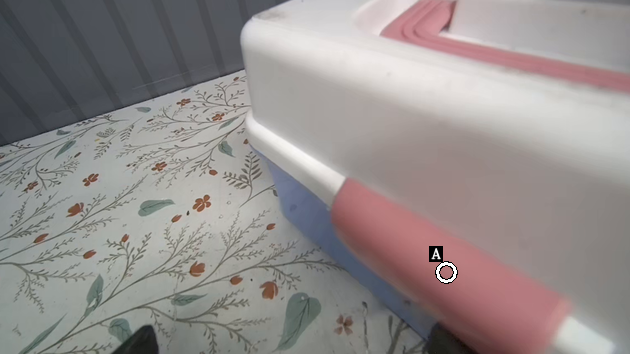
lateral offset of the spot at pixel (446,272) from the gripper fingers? Estimate: 4.5cm right.
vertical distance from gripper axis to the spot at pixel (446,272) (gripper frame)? Roughly 2.9cm up.
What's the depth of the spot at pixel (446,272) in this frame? I'd say 8.1cm.
